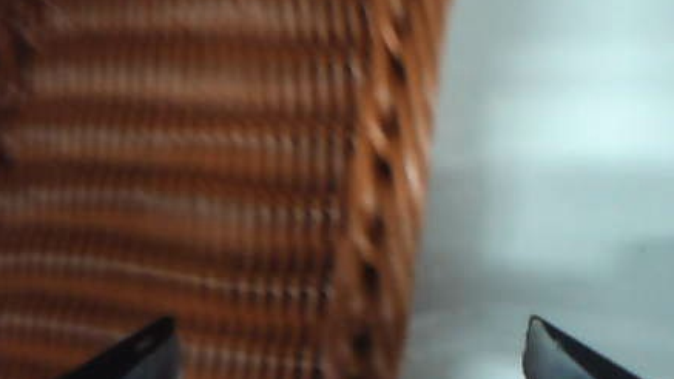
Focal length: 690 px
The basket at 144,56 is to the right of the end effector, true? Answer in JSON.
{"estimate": false}
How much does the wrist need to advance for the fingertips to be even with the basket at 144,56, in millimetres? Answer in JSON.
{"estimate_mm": 117}
